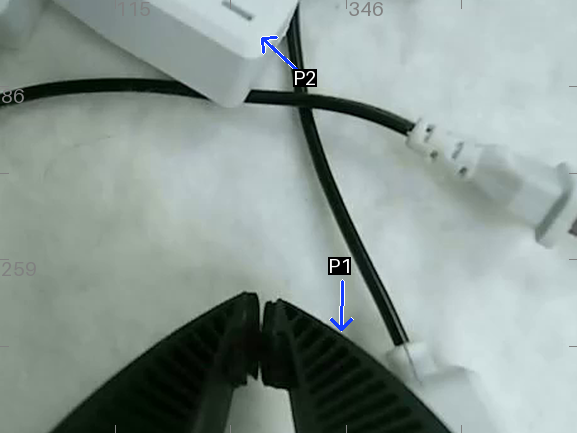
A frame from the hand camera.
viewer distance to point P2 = 121 millimetres
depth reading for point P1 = 137 millimetres
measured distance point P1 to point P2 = 69 millimetres
